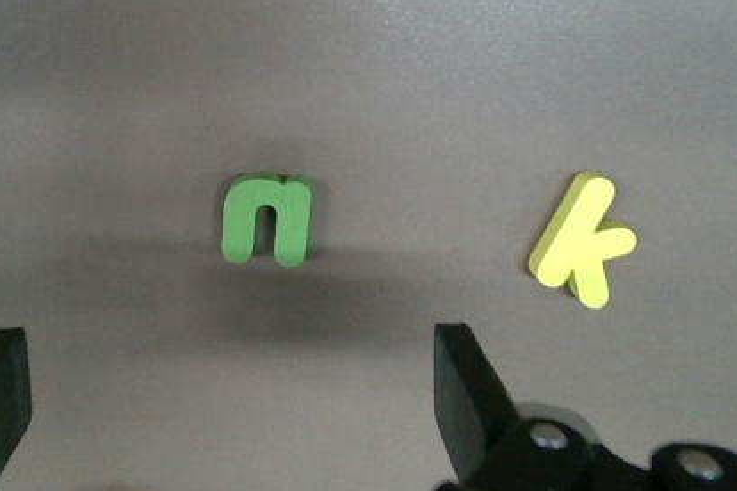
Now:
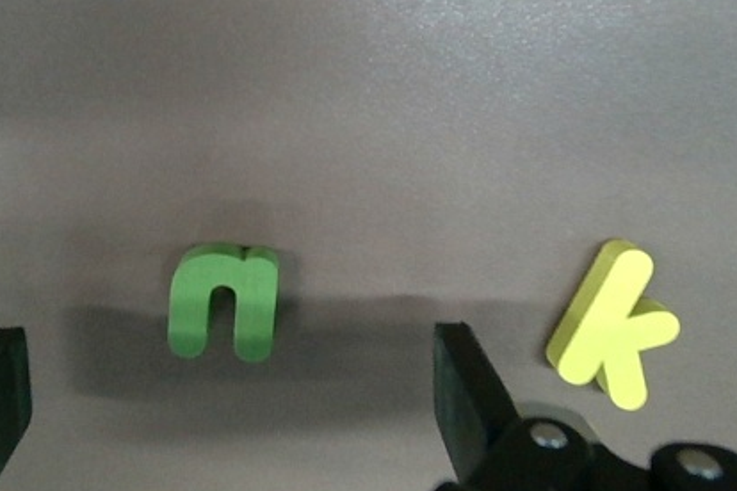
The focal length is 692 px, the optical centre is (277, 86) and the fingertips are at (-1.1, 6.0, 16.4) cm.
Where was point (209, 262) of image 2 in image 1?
[255, 185]
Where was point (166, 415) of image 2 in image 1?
[211, 318]
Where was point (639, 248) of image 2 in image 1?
[604, 176]
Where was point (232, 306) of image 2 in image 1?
[273, 221]
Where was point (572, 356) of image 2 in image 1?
[548, 264]
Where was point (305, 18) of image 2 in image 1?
out of view
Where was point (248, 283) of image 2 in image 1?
[286, 204]
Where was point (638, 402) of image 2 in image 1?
[601, 302]
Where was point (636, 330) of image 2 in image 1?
[600, 243]
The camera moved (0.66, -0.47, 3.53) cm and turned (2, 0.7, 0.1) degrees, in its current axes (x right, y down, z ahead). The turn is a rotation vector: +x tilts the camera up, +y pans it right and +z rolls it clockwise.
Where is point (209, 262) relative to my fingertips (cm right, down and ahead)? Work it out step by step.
Match in image 1: (255, 185)
Lens distortion: small
With the camera's turn undone = (255, 185) rotated by (-2, -0.7, -0.1) degrees = (247, 210)
Shift in y = 210 - 262 = -52 px
Pixels from centre = 210 - 86 = 124 px
Depth = (focal length * move down - pixels from centre * move ahead) / shift = (692 * (-0.47) - 124 * 3.53) / (-52) = (-325.24 - 437.72) / (-52) = -762.96 / (-52) = 14.7 cm
Right of the camera = (x - centre x) * depth / focal length = (209 - 277) * 14.7 / 692 = -1.4 cm
Down from the camera = (y - centre y) * depth / focal length = (262 - 86) * 14.7 / 692 = 3.7 cm
Offset = (right, down, depth) - fingertips = (-1.4, 3.7, 14.7) - (-1.1, 6.0, 16.4) = (-0.3, -2.3, -1.7) cm
Between the fingers? no
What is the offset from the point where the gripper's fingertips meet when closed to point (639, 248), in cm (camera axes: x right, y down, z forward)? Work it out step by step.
Match in image 1: (604, 176)
Lens distortion: small
With the camera's turn undone = (604, 176) rotated by (-2, -0.7, -0.1) degrees = (596, 200)
Shift in y = 200 - 248 = -48 px
Pixels from centre = 200 - 86 = 114 px
Depth = (focal length * move down - pixels from centre * move ahead) / shift = (692 * (-0.47) - 114 * 3.53) / (-48) = (-325.24 - 402.42) / (-48) = -727.66 / (-48) = 15.2 cm
Right of the camera = (x - centre x) * depth / focal length = (639 - 277) * 15.2 / 692 = 8.0 cm
Down from the camera = (y - centre y) * depth / focal length = (248 - 86) * 15.2 / 692 = 3.6 cm
Offset = (right, down, depth) - fingertips = (8.0, 3.6, 15.2) - (-1.1, 6.0, 16.4) = (9.1, -2.4, -1.2) cm
Between the fingers? no
